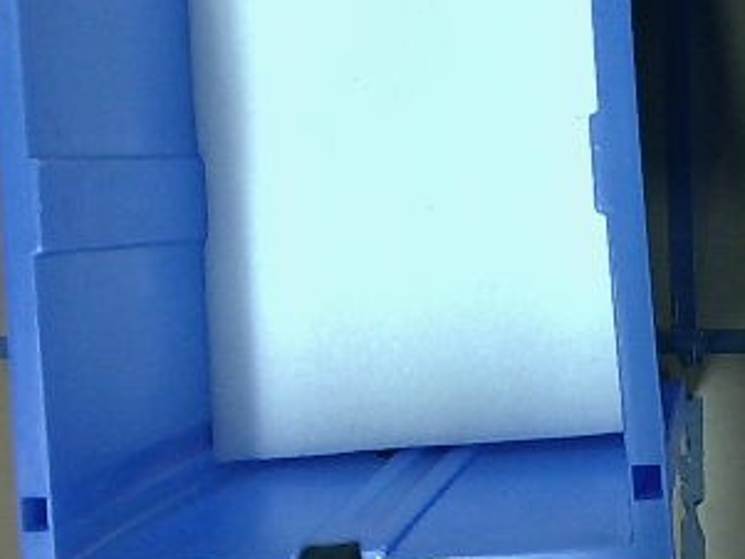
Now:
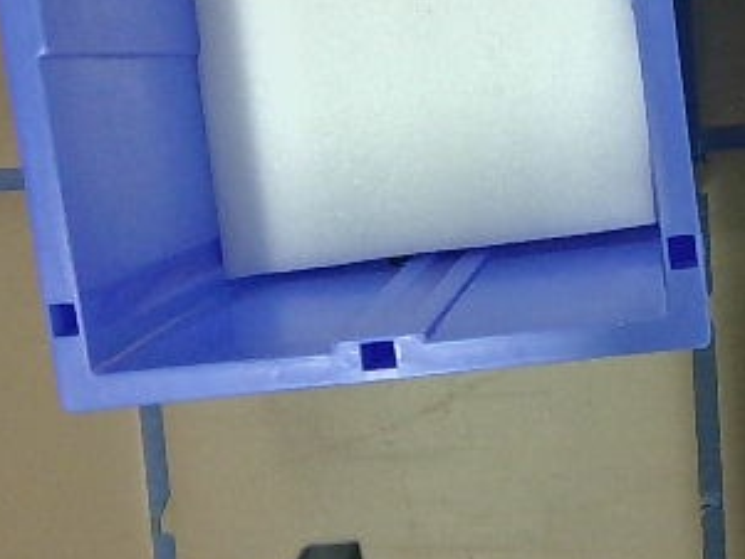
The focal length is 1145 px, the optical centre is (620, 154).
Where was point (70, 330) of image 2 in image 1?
[39, 525]
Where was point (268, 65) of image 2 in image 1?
[271, 253]
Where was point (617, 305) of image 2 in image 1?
[584, 529]
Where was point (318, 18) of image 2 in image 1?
[322, 209]
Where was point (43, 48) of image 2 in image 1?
[39, 246]
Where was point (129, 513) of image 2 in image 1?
out of view
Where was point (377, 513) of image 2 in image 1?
out of view
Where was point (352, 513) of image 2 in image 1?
out of view
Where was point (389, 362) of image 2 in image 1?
out of view
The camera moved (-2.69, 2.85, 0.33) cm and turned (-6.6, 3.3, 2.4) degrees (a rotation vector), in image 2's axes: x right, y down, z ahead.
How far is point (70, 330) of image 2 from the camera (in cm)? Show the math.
Same point in image 1: (39, 525)
Lens distortion: small
Without the rotation = (39, 525) rotated by (6.6, -3.3, -2.4) degrees = (-13, 418)
Shift in y = 418 - 330 = 88 px
Pixels from centre = 418 - 154 = 264 px
Depth = (focal length · move down - pixels from centre · move ahead) / shift = (1145 · 2.85 - 264 · 0.33) / 88 = (3263.25 - 87.12) / 88 = 3176.13 / 88 = 36.1 cm
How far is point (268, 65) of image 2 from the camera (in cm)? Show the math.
Same point in image 1: (271, 253)
Lens distortion: small
Without the rotation = (271, 253) rotated by (6.6, -3.3, -2.4) degrees = (201, 138)
Shift in y = 138 - 65 = 73 px
Pixels from centre = 138 - 154 = -16 px
Depth = (focal length · move down - pixels from centre · move ahead) / shift = (1145 · 2.85 - (-16) · 0.33) / 73 = (3263.25 - (-5.28)) / 73 = 3268.53 / 73 = 44.8 cm
